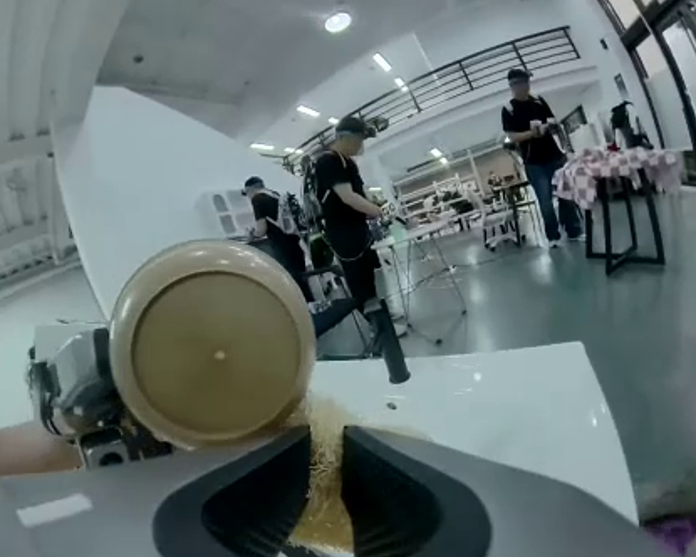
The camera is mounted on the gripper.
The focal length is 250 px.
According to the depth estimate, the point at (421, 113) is 5.0 meters from the camera.
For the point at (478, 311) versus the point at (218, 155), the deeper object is the point at (218, 155).
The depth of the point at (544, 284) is 1.7 meters.
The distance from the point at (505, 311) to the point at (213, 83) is 7.4 meters.
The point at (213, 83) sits 4.9 meters from the camera.
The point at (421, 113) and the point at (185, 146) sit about 4.7 meters from each other.
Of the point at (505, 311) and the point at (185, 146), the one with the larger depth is the point at (185, 146).
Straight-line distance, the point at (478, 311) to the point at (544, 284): 0.6 meters.
